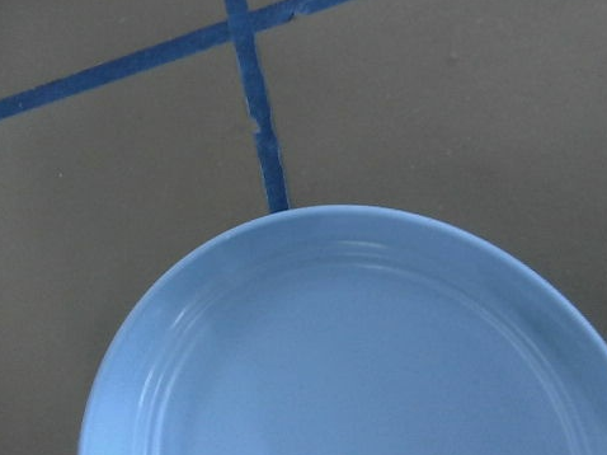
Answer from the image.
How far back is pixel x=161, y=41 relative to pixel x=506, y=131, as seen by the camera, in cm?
3.6cm.
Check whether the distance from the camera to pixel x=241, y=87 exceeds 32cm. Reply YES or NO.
NO.
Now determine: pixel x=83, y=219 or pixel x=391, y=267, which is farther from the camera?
Pixel x=83, y=219.
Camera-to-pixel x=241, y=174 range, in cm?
23.3cm.
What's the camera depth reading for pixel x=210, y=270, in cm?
22.2cm.
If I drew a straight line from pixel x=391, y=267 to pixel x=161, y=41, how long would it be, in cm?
13.4cm.
